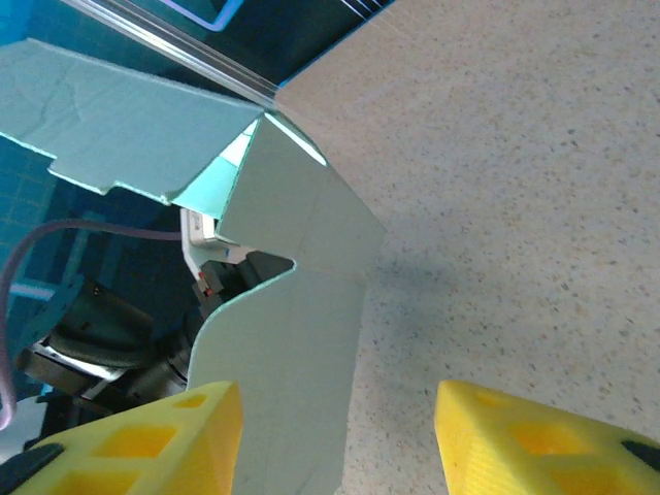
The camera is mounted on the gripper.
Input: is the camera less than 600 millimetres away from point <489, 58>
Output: Yes.
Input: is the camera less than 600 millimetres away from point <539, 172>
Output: Yes.
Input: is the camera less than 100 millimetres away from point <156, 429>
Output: Yes.
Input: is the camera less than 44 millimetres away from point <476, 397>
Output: No.
